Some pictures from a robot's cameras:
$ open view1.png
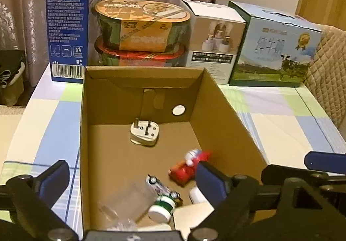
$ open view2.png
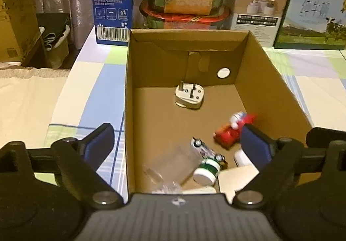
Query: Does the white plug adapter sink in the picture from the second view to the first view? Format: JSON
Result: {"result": "yes"}
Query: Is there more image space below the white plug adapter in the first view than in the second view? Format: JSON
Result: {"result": "no"}
